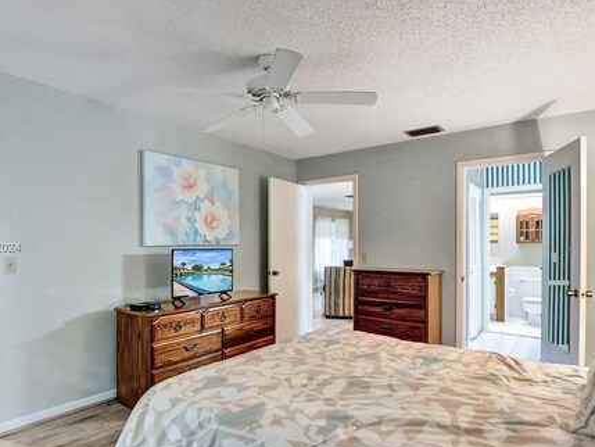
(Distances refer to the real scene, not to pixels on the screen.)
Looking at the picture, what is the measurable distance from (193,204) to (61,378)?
1.86 m

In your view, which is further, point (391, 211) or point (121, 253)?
point (391, 211)

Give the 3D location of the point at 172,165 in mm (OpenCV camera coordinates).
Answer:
(-1186, -534, 3673)

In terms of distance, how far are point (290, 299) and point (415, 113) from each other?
257 centimetres

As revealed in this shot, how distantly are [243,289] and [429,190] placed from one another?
7.66 ft

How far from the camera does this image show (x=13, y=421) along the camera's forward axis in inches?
99.6

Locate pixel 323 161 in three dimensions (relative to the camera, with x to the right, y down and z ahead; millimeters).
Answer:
(329, -783, 5087)

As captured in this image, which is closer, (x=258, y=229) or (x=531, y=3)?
(x=531, y=3)

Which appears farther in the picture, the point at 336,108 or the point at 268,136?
the point at 268,136

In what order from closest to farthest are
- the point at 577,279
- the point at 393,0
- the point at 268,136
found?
the point at 393,0 < the point at 577,279 < the point at 268,136

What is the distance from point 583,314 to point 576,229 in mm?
639

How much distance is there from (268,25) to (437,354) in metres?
1.97

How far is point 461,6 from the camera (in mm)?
1987

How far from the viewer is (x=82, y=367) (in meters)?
2.96

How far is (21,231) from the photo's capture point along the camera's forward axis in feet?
8.78

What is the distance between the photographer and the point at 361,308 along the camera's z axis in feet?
13.5

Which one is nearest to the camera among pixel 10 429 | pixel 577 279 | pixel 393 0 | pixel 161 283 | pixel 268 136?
pixel 393 0

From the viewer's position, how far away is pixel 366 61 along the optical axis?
254cm

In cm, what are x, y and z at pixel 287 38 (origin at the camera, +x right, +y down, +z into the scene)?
(-6, -102, 223)

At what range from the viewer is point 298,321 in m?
4.92

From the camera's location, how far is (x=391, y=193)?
450 cm

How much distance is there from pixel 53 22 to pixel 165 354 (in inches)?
89.6

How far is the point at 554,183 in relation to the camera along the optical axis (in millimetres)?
3444
